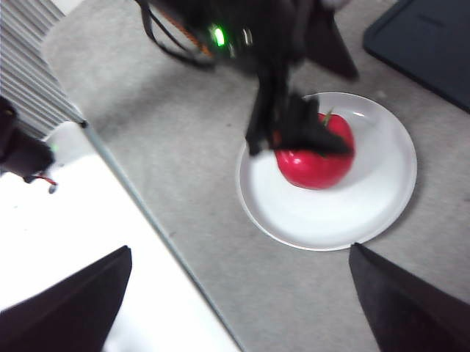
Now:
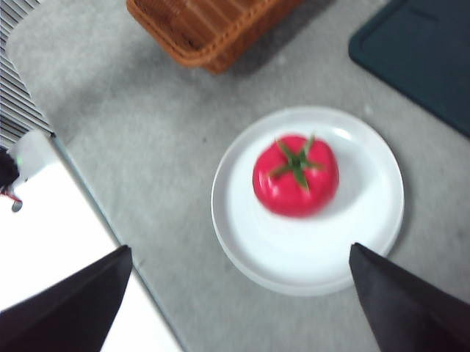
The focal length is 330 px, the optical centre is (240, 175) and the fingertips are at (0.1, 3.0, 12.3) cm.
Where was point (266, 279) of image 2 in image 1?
[288, 242]
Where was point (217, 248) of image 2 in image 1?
[242, 219]
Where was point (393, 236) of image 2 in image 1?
[406, 200]
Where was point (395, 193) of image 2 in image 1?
[407, 165]
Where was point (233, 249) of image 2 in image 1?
[257, 218]
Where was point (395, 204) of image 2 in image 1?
[407, 174]
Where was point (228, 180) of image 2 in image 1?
[251, 159]
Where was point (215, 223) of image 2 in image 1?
[241, 196]
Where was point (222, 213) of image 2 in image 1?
[246, 188]
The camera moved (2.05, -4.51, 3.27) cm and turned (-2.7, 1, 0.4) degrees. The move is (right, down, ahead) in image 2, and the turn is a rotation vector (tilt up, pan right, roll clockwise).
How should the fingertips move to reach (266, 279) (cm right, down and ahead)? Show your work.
Same point in image 1: (288, 242)
Lens distortion: small
Corrected for the turn = (288, 242) rotated by (2.7, -1, -0.4) degrees = (282, 225)
Shift in y = 225 − 279 = -54 px
Pixels from centre = 225 − 175 = 50 px
Depth = (focal length × move down − pixels from centre × move ahead) ÷ shift = (330 × (-4.51) − 50 × 3.27) ÷ (-54) = (-1488.3 − 163.5) ÷ (-54) = -1651.8 ÷ (-54) = 30.6 cm
Right of the camera = (x − centre x) × depth ÷ focal length = (266 − 240) × 30.6 ÷ 330 = 2.4 cm
Down from the camera = (y − centre y) × depth ÷ focal length = (279 − 175) × 30.6 ÷ 330 = 9.6 cm
From the fingertips = (right, down, depth) − fingertips = (2.4, 9.6, 30.6) − (0.1, 3.0, 12.3) = (2.3, 6.6, 18.3) cm
Would the fingertips close on that exact spot? no
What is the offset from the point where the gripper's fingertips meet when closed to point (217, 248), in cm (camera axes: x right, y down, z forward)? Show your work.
Same point in image 1: (242, 219)
Lens distortion: small
Corrected for the turn = (242, 219) rotated by (2.7, -1, -0.4) degrees = (236, 203)
Shift in y = 203 − 248 = -45 px
Pixels from centre = 203 − 175 = 28 px
Depth = (focal length × move down − pixels from centre × move ahead) ÷ shift = (330 × (-4.51) − 28 × 3.27) ÷ (-45) = (-1488.3 − 91.56) ÷ (-45) = -1579.86 ÷ (-45) = 35.1 cm
Right of the camera = (x − centre x) × depth ÷ focal length = (217 − 240) × 35.1 ÷ 330 = -2.4 cm
Down from the camera = (y − centre y) × depth ÷ focal length = (248 − 175) × 35.1 ÷ 330 = 7.8 cm
From the fingertips = (right, down, depth) − fingertips = (-2.4, 7.8, 35.1) − (0.1, 3.0, 12.3) = (-2.5, 4.8, 22.8) cm
Would the fingertips close on that exact spot? no
